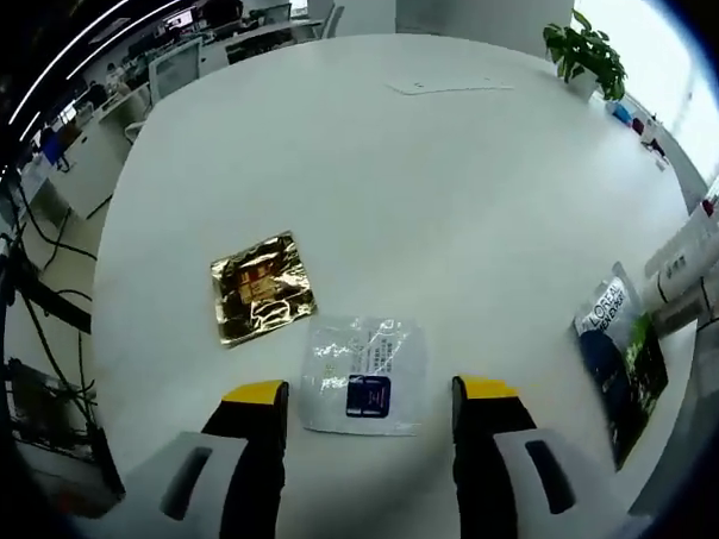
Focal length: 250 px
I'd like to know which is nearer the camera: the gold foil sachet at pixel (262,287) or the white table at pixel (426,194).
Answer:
the gold foil sachet
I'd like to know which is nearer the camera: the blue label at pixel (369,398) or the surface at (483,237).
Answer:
the blue label at pixel (369,398)
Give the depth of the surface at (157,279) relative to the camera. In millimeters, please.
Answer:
156 millimeters
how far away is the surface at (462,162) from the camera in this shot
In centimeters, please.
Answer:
20.5 centimeters
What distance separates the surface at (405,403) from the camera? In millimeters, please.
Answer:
117 millimeters
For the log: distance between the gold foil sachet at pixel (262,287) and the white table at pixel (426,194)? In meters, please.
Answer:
0.137 meters
